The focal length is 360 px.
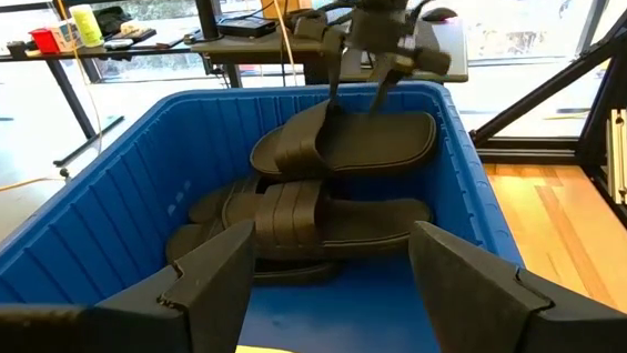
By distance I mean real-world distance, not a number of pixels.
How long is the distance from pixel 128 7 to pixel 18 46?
160.8 centimetres

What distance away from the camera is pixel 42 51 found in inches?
79.33

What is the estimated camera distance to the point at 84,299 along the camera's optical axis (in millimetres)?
418

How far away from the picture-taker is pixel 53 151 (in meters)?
2.658

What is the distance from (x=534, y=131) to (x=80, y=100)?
3.065m

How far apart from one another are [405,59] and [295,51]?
60.3 centimetres

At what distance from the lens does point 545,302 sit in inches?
2.42

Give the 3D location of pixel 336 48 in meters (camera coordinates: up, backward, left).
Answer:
(0.154, -0.430, -0.028)

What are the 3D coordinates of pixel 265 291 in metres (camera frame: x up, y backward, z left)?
(-0.153, -0.476, 0.064)

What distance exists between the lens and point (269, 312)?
45.5 centimetres

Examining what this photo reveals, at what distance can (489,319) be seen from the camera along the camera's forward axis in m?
0.070

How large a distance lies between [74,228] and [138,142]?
14.9cm

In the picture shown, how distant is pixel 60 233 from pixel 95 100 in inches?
132.04

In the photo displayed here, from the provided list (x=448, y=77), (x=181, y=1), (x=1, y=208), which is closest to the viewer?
(x=448, y=77)

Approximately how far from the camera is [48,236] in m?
0.365

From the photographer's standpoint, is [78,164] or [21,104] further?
[21,104]

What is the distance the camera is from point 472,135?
0.667 m

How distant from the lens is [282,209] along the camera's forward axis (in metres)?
0.449

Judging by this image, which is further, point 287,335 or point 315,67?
point 315,67

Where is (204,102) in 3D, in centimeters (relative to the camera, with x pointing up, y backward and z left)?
(11.6, -55.9, 17.2)

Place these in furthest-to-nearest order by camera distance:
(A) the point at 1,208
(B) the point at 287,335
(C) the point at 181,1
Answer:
(C) the point at 181,1, (A) the point at 1,208, (B) the point at 287,335

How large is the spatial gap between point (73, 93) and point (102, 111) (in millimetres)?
454

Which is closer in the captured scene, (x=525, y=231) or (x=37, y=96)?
(x=525, y=231)
